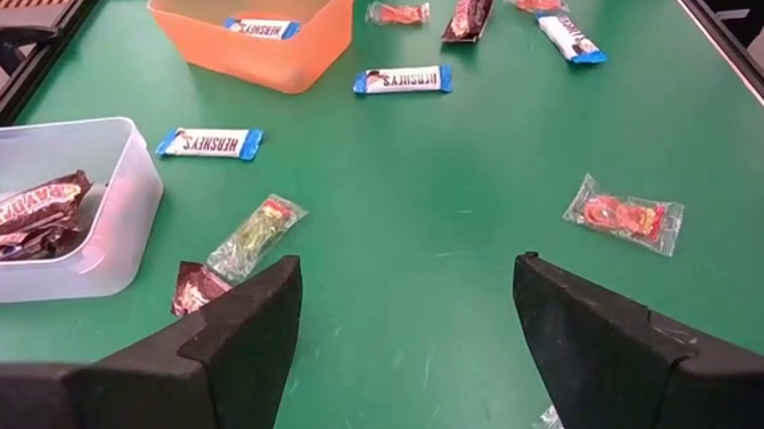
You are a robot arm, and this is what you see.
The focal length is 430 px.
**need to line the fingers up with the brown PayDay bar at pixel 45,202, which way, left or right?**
left

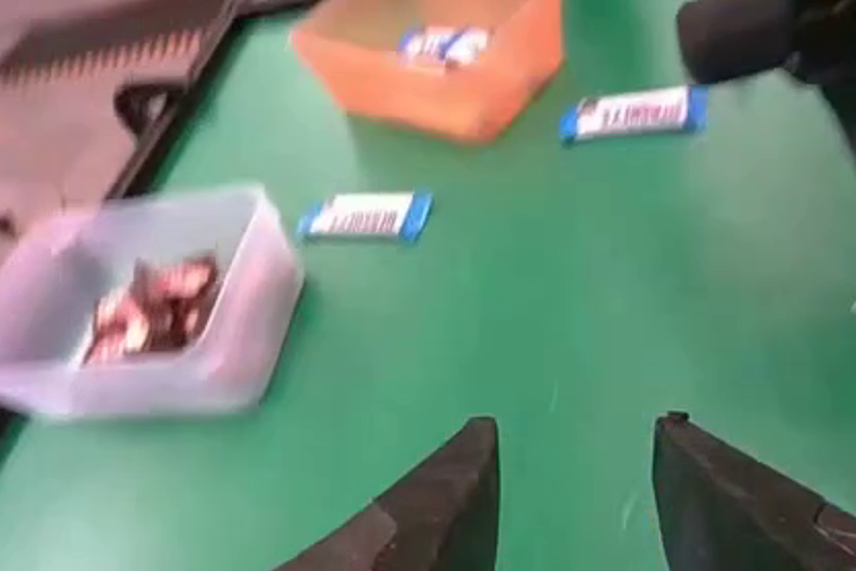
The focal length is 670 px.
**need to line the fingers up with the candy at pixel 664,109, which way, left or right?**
right

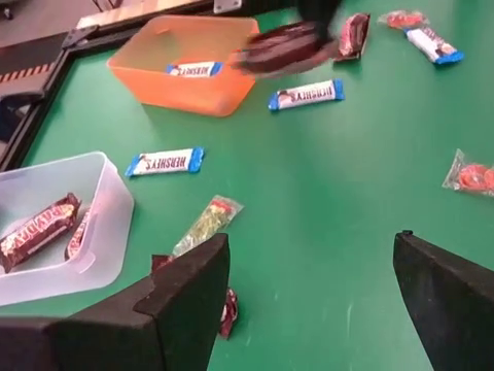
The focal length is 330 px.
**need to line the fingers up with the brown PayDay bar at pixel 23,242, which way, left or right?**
left

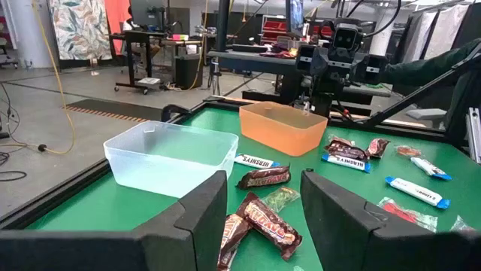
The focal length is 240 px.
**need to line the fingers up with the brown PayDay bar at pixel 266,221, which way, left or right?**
right

